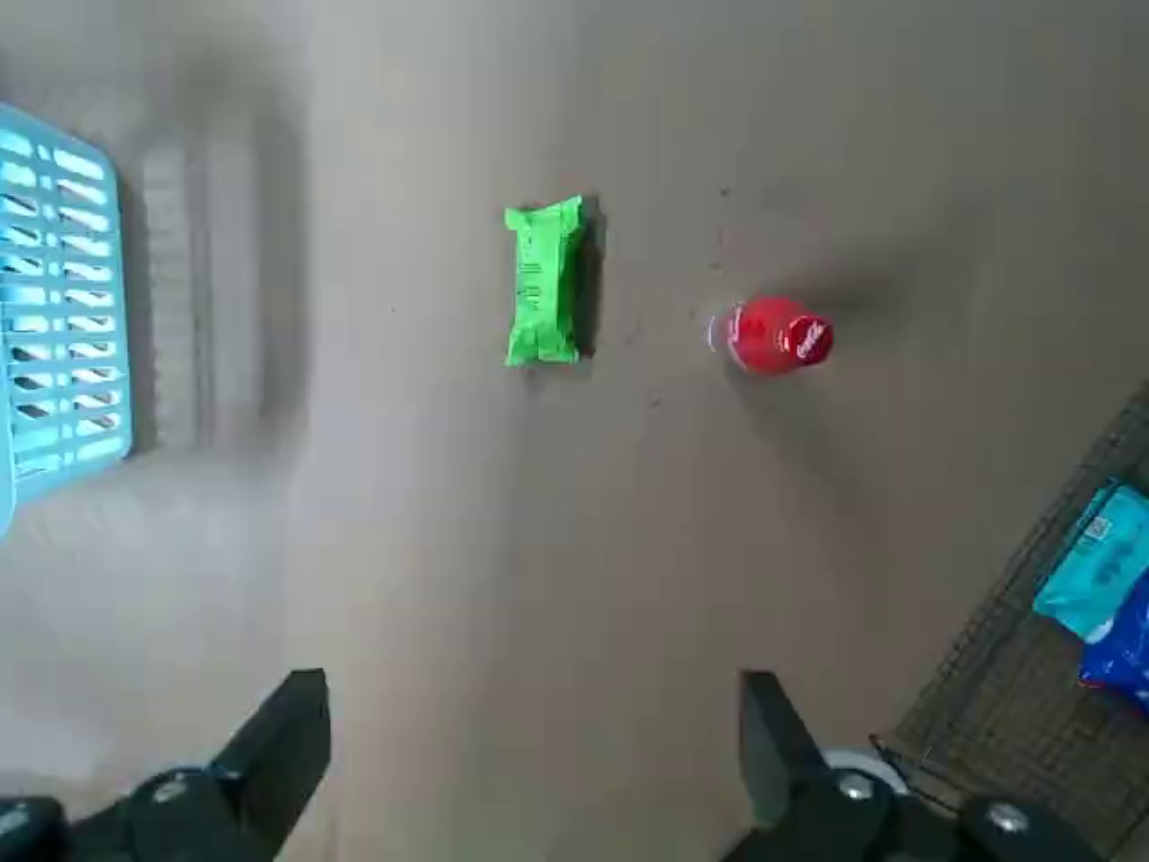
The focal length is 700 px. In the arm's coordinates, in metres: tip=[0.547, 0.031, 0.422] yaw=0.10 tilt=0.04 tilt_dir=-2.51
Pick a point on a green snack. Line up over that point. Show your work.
Green snack: pixel (548, 232)
Spot straight below the gripper: (587, 430)
Error right in the picture ~ -0.027 m
Error up in the picture ~ 0.151 m
Picture right, in the arm's axes = (cos(yaw), sin(yaw)) = (cos(0.10), sin(0.10)) = (0.995, 0.100)
Picture up, in the arm's axes = (-sin(yaw), cos(yaw)) = (-0.100, 0.995)
Move = error right * picture right + error up * picture up = -0.027 * (0.995, 0.100) + 0.151 * (-0.100, 0.995) = (-0.042, 0.148) m
Target = tip + move = (0.547, 0.031) + (-0.042, 0.148) = (0.505, 0.179) m
Length of the move = sqrt((-0.042)**2 + 0.148**2) = 0.154 m
Lined up before the move (within 0.02 m)? 0.154 >= 0.02, so no
